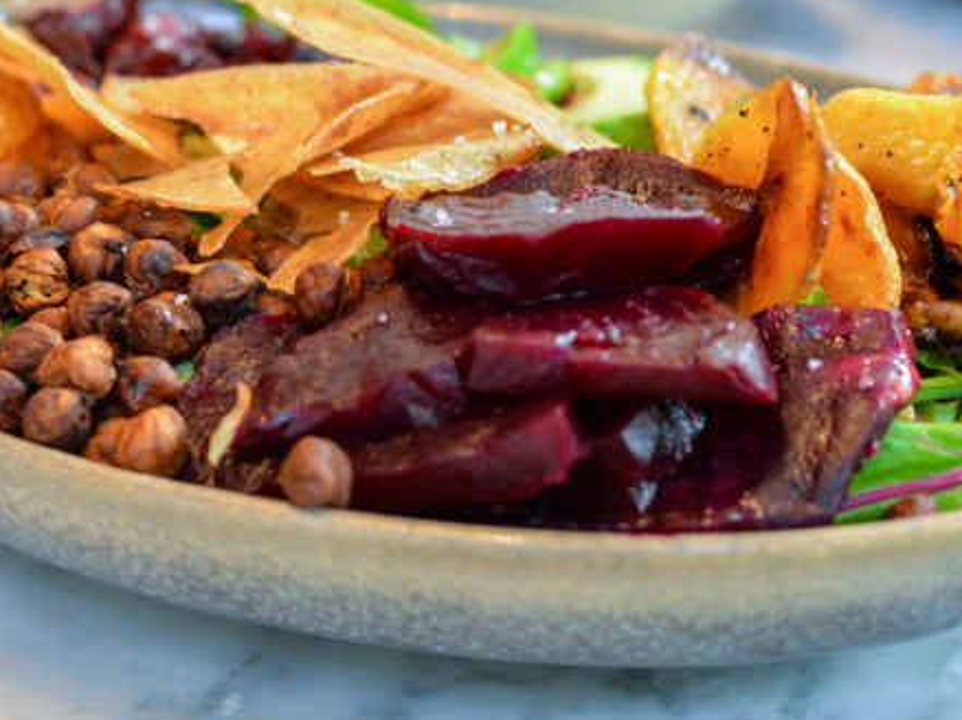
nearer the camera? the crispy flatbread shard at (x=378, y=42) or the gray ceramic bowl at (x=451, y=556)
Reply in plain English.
The gray ceramic bowl sits closer.
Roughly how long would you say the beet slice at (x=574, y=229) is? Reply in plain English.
52 mm end to end.
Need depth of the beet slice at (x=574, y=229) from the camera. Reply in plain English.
The beet slice at (x=574, y=229) sits about 333 mm away.
